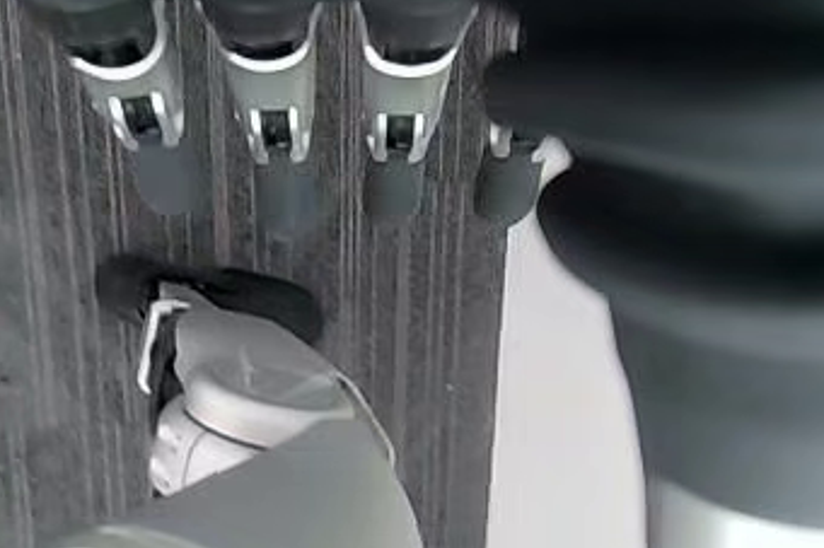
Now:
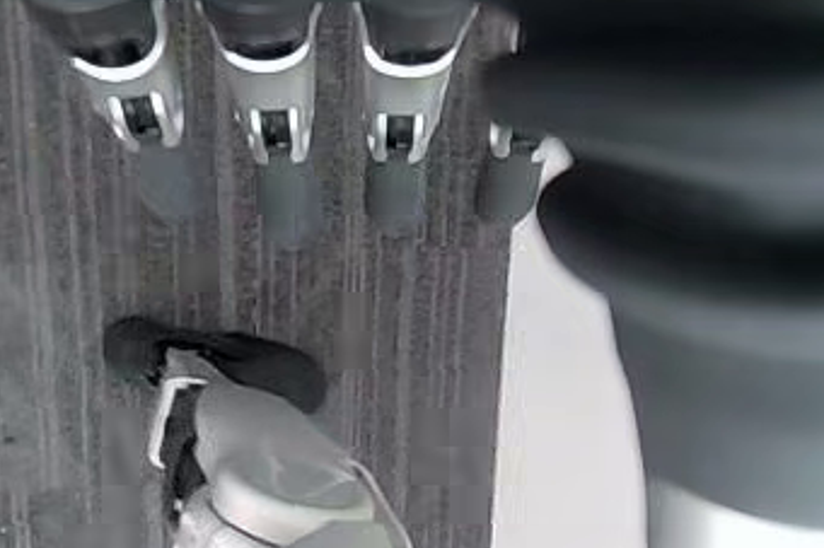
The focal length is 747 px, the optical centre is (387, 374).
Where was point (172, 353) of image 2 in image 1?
[165, 287]
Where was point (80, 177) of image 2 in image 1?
[66, 112]
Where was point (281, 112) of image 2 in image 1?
on the gripper
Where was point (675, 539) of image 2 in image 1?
on the gripper
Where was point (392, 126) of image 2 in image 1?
on the gripper
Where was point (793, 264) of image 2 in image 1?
on the gripper
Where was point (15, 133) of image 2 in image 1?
out of view
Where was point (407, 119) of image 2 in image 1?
on the gripper
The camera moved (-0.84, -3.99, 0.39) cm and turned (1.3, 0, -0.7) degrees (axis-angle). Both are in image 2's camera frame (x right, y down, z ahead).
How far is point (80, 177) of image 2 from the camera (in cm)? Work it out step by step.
Same point in image 1: (66, 112)
Lens distortion: small
With the camera's turn undone = (66, 112) rotated by (-1.3, 0, 0.7) degrees = (72, 127)
Shift in y = 127 - 177 = -50 px
Pixels from centre = 127 - 374 = -247 px
Depth = (focal length × move down - pixels from centre × move ahead) / shift = (747 × (-3.99) - (-247) × 0.39) / (-50) = (-2980.53 - (-96.33)) / (-50) = -2884.2 / (-50) = 57.7 cm
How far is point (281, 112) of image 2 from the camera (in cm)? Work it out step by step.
Same point in image 1: it moves with the camera, so can't triangulate
Depth by eye ≈ 17.5 cm
